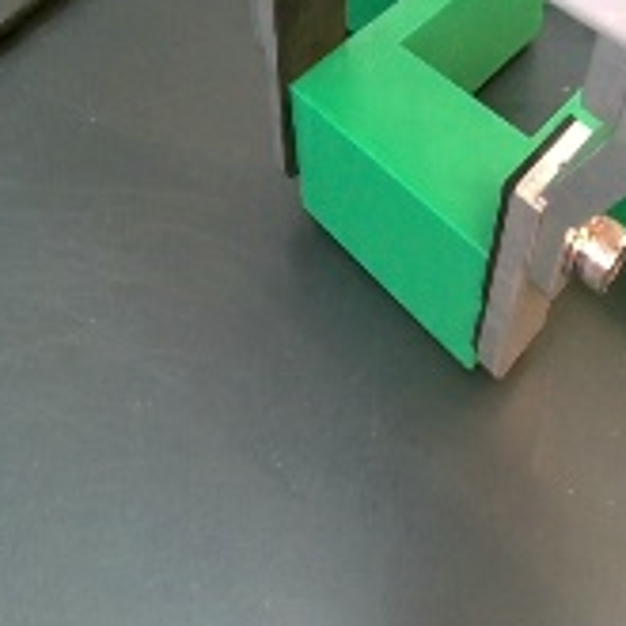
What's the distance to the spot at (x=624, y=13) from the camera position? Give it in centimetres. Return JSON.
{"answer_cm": 6.6}

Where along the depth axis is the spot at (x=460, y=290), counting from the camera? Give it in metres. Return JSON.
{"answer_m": 0.135}

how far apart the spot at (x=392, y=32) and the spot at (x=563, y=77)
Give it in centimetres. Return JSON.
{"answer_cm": 6.6}

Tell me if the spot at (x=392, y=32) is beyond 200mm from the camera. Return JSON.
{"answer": false}

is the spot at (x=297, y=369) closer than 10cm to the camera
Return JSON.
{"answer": false}

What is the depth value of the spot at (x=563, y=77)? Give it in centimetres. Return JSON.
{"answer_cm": 19.3}

